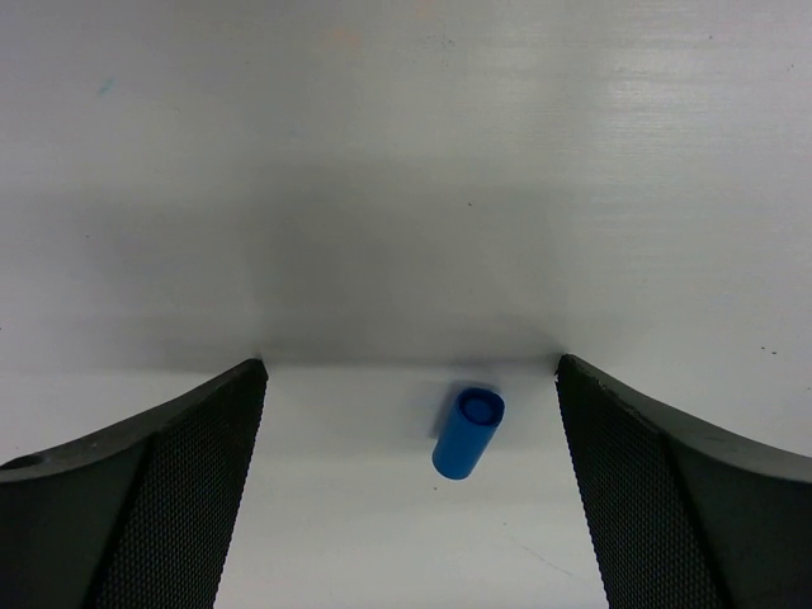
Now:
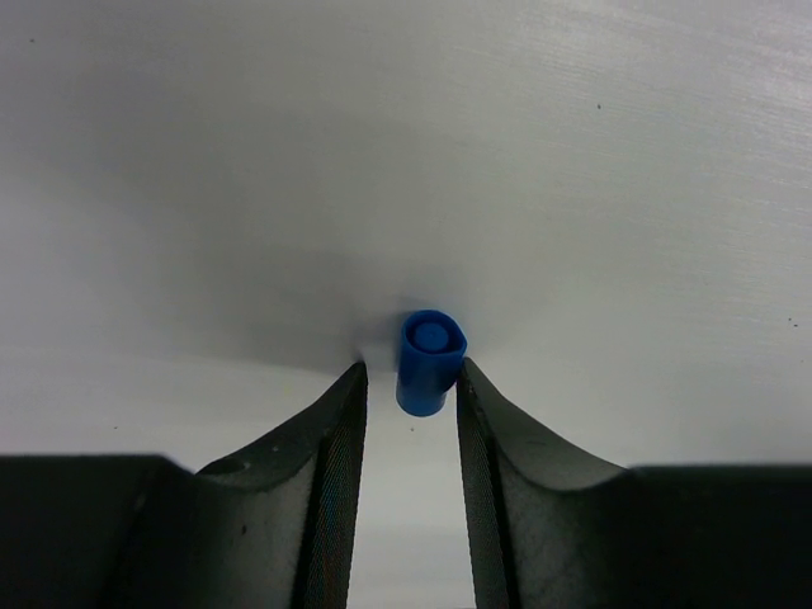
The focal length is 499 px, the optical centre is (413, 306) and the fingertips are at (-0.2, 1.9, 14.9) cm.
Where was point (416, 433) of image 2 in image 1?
[440, 492]
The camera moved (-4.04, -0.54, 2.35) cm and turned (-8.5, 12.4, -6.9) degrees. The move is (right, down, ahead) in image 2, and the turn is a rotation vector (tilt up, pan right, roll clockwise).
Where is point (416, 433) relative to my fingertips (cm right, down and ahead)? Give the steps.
Match in image 1: (440, 492)
Lens distortion: small
Corrected for the turn = (440, 492) rotated by (8.5, -12.4, 6.9) degrees = (315, 409)
Disparity in x = 315 − 416 = -101 px
Pixels from centre = 315 − 413 = -98 px
Depth = (focal length × move right − pixels from centre × move ahead) / disparity = (499 × (-4.04) − (-98) × 2.35) / (-101) = (-2015.96 − (-230.3)) / (-101) = -1785.66 / (-101) = 17.7 cm
Right of the camera = (x − centre x) × depth / focal length = (416 − 413) × 17.7 / 499 = 0.1 cm
Down from the camera = (y − centre y) × depth / focal length = (433 − 306) × 17.7 / 499 = 4.5 cm
From the fingertips = (right, down, depth) − fingertips = (0.1, 4.5, 17.7) − (-0.2, 1.9, 14.9) = (0.3, 2.6, 2.8) cm
Would closing now pinch that exact spot? no
